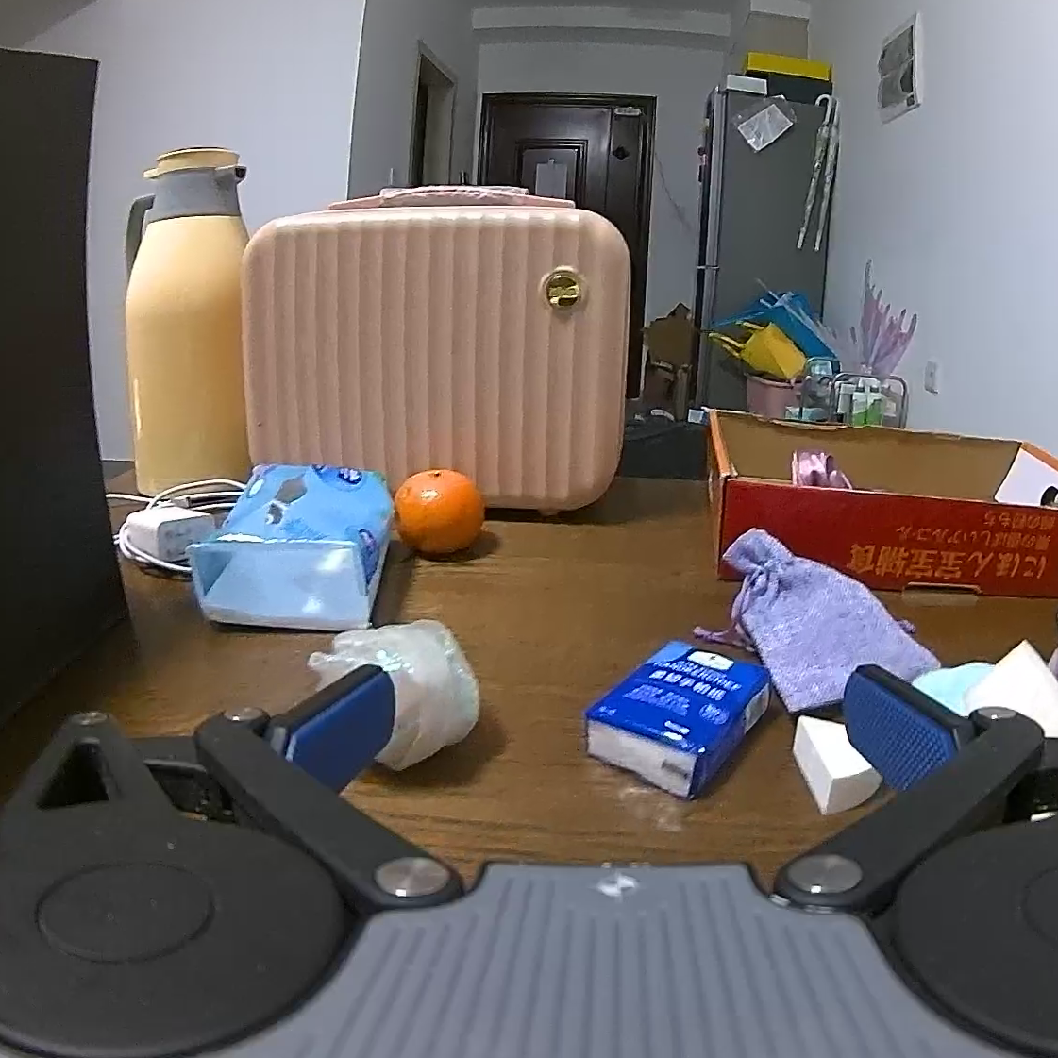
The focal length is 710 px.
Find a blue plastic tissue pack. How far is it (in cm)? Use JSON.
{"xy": [674, 722], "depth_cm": 27.3}
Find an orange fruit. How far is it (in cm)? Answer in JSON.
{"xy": [438, 504], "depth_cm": 46.2}
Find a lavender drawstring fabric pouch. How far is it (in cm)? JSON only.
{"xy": [815, 624], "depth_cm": 34.6}
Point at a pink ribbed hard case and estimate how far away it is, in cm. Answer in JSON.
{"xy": [417, 329], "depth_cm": 49.5}
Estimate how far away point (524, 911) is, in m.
0.055
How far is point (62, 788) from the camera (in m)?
0.066
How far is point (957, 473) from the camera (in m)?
0.649
